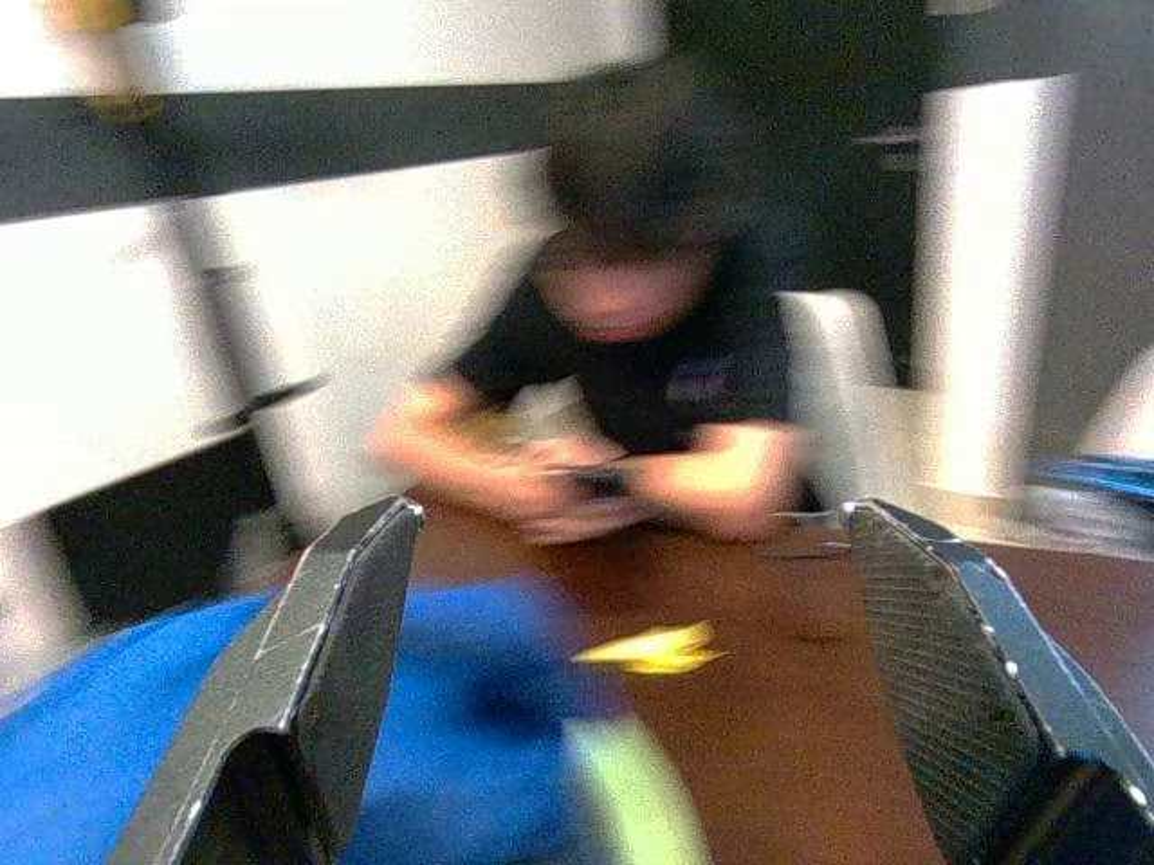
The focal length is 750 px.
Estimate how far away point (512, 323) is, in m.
0.866
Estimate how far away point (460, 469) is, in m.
0.812
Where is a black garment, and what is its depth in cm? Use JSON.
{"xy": [718, 368], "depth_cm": 78.5}
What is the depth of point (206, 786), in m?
0.062
